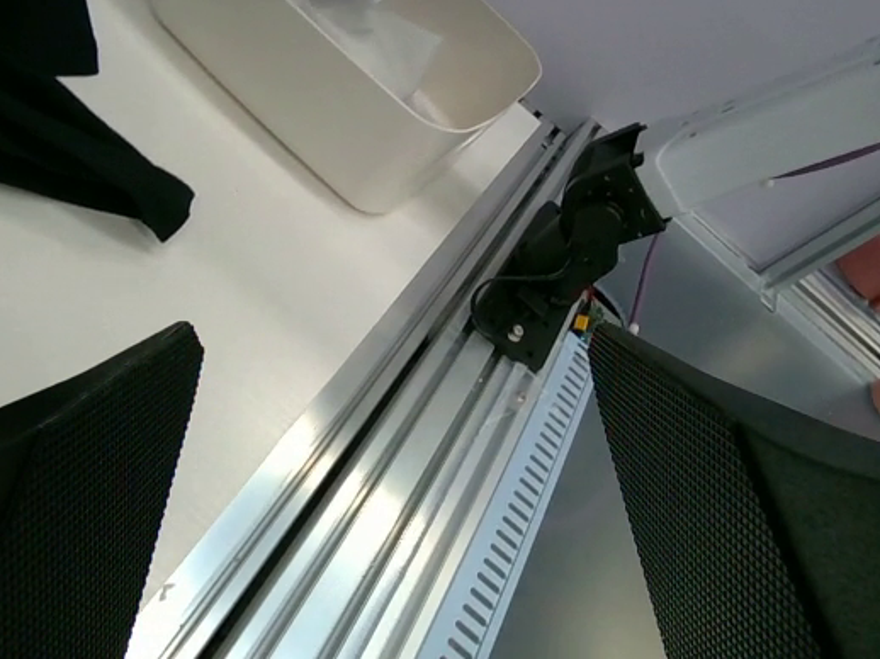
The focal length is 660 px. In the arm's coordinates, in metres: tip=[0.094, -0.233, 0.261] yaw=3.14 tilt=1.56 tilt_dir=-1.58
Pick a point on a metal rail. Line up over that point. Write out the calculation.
Metal rail: pixel (398, 337)
Spot straight below the gripper: (153, 586)
Offset right in the picture ≈ 0.133 m
Offset up in the picture ≈ 0.185 m
Picture right, in the arm's axes = (cos(yaw), sin(yaw)) = (cos(3.14), sin(3.14)) = (-1.000, 0.002)
Picture up, in the arm's axes = (-sin(yaw), cos(yaw)) = (-0.002, -1.000)
Move = offset right * picture right + offset up * picture up = 0.133 * (-1.000, 0.002) + 0.185 * (-0.002, -1.000) = (-0.133, -0.185) m
New position = tip + move = (0.094, -0.233) + (-0.133, -0.185) = (-0.039, -0.418) m
Distance to move = sqrt((-0.133)^2 + (-0.185)^2) = 0.228 m
Lined up already (within 0.02 m)? 0.228 >= 0.02, so no
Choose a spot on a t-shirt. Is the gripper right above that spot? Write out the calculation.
T-shirt: pixel (367, 29)
Spot straight below the gripper: (153, 586)
Offset right in the picture ≈ 0.051 m
Offset up in the picture ≈ 0.395 m
Picture right, in the arm's axes = (cos(yaw), sin(yaw)) = (cos(3.14), sin(3.14)) = (-1.000, 0.002)
Picture up, in the arm's axes = (-sin(yaw), cos(yaw)) = (-0.002, -1.000)
Move = offset right * picture right + offset up * picture up = 0.051 * (-1.000, 0.002) + 0.395 * (-0.002, -1.000) = (-0.052, -0.395) m
New position = tip + move = (0.094, -0.233) + (-0.052, -0.395) = (0.042, -0.628) m
Distance to move = sqrt((-0.052)^2 + (-0.395)^2) = 0.398 m
Lined up (within 0.02 m)? 0.398 >= 0.02, so no
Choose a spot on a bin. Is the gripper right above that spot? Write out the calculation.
Bin: pixel (282, 65)
Spot straight below the gripper: (153, 586)
Offset right in the picture ≈ -0.005 m, after correcting for the viewing angle (in raw pixels, the point is right of the landing spot)
Offset up in the picture ≈ 0.330 m
Picture right, in the arm's axes = (cos(yaw), sin(yaw)) = (cos(3.14), sin(3.14)) = (-1.000, 0.002)
Picture up, in the arm's axes = (-sin(yaw), cos(yaw)) = (-0.002, -1.000)
Move = offset right * picture right + offset up * picture up = -0.005 * (-1.000, 0.002) + 0.330 * (-0.002, -1.000) = (0.004, -0.330) m
New position = tip + move = (0.094, -0.233) + (0.004, -0.330) = (0.098, -0.563) m
Distance to move = sqrt(0.004^2 + (-0.330)^2) = 0.330 m
Lined up (within 0.02 m)? 0.330 >= 0.02, so no
